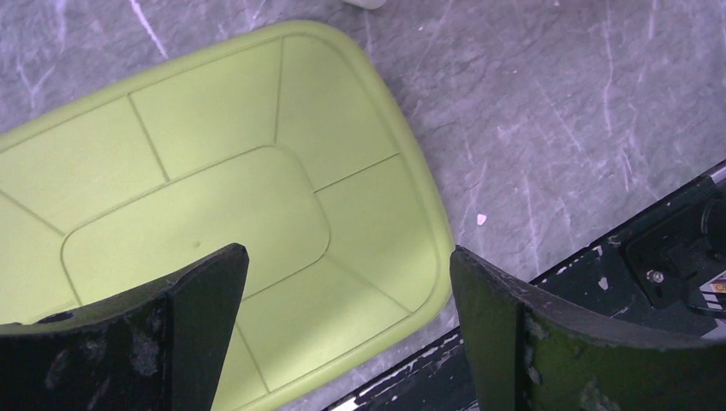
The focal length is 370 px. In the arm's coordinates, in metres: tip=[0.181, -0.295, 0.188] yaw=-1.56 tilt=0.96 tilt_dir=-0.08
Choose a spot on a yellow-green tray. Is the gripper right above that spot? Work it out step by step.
Yellow-green tray: at (246, 147)
Where the gripper would land: (335, 244)
Gap right in the image ≈ -0.059 m
Gap up in the image ≈ 0.063 m
Image right, in the arm's axes = (cos(yaw), sin(yaw)) = (cos(-1.56), sin(-1.56)) = (0.011, -1.000)
Image up, in the arm's axes = (-sin(yaw), cos(yaw)) = (1.000, 0.011)
Move = gap right × image right + gap up × image up = -0.059 × (0.011, -1.000) + 0.063 × (1.000, 0.011) = (0.062, 0.060) m
Goal = tip + move = (0.181, -0.295) + (0.062, 0.060) = (0.243, -0.235) m
Length of the move = √(0.062² + 0.060²) = 0.086 m
Lined up (within 0.02 m)? 0.086 ≥ 0.02, so no
